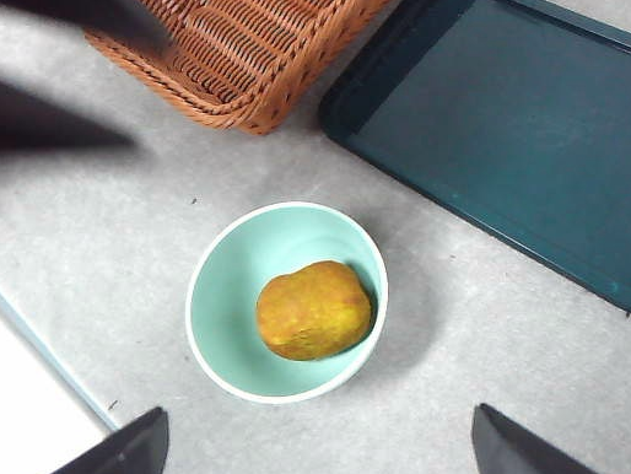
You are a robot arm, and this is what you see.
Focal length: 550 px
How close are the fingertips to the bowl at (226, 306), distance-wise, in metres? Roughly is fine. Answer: 0.24 metres.
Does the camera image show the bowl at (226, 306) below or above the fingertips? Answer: Above.
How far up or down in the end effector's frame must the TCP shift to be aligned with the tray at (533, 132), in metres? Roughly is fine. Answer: Up: 0.04 metres.
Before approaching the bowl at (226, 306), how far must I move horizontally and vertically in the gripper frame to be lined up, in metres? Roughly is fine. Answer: Left: 0.06 metres, down: 0.07 metres.
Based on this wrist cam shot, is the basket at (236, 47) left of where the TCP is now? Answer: Yep.
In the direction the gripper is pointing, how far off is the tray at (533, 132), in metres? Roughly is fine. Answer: 0.27 metres.
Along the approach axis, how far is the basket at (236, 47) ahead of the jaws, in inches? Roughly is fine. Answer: 15 inches.
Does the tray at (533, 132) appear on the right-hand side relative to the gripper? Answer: Yep.
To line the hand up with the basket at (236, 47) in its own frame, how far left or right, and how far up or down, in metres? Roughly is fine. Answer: Left: 0.07 metres, up: 0.09 metres.
